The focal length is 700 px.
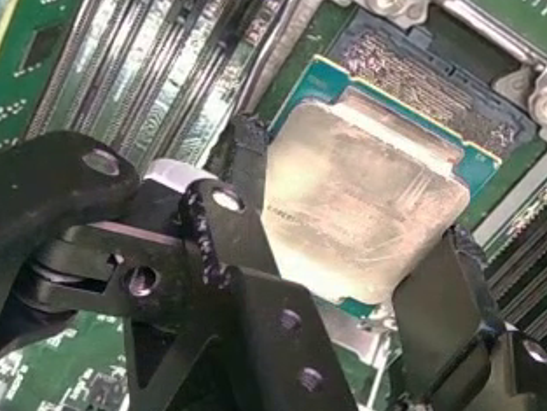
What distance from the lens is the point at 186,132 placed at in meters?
0.170

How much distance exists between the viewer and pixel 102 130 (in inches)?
6.70

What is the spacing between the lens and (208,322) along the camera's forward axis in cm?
9.2

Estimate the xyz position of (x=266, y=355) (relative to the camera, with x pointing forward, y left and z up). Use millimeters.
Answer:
(78, 1, -17)

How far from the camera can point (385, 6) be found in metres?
0.145

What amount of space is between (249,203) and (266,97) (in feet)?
0.176

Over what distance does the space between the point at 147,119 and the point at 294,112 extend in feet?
0.156

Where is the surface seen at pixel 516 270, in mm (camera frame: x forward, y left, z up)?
(185, -66, -18)

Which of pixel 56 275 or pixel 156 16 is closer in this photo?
pixel 56 275

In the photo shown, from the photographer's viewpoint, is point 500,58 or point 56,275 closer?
point 56,275

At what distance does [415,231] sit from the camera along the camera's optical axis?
148 millimetres

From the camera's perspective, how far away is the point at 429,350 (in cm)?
13.5

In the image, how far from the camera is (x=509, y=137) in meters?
0.164

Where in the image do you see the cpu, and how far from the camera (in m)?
[364, 202], 0.145 m

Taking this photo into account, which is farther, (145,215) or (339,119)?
(339,119)

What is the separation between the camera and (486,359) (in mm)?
117

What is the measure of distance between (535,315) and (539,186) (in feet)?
0.139
